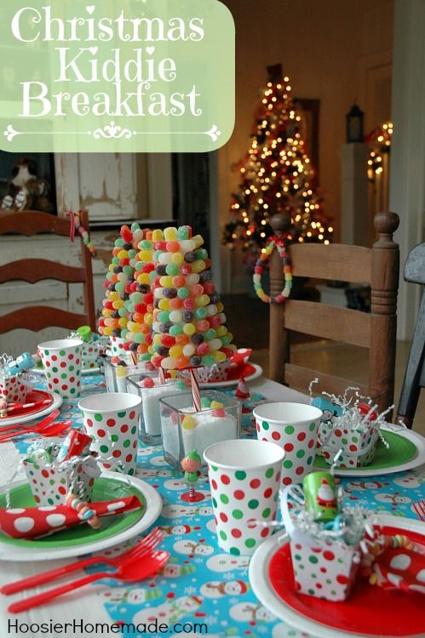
The longest measurement of the candy bead necklace seen at (261, 269) is around 0.1 metres.
Going straight from the green polka dot cup seen at (244, 491) to the candy bead necklace seen at (261, 269) covers 0.9 metres.
From where the picture was taken, the candy bead necklace seen at (261, 269) is about 1.8 metres away.
